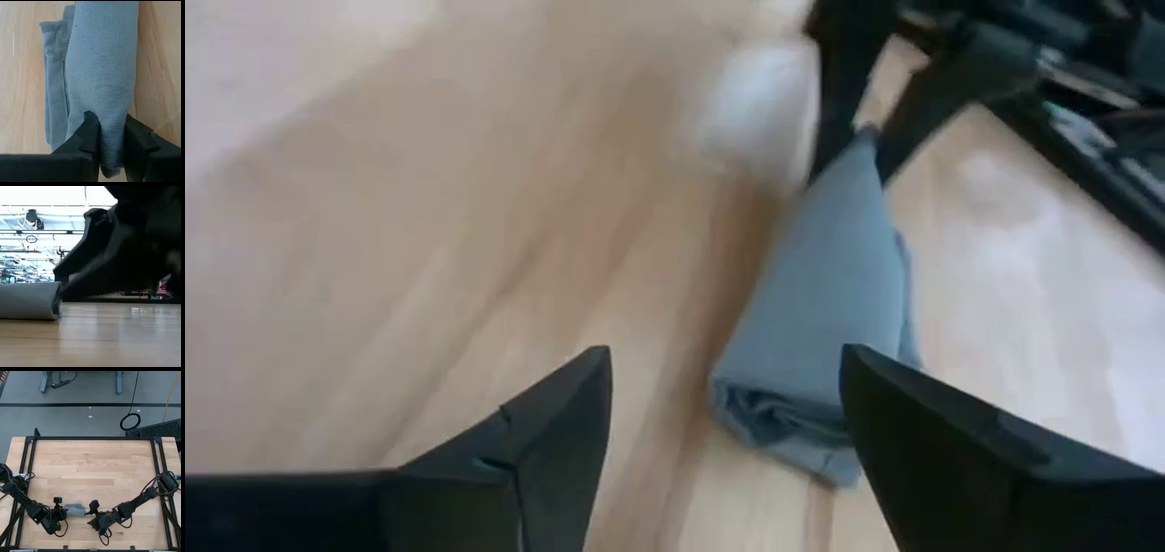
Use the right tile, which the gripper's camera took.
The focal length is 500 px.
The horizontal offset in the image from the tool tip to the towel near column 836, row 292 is 4.2 cm to the right.
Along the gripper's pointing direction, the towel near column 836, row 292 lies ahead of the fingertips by 5.6 cm.
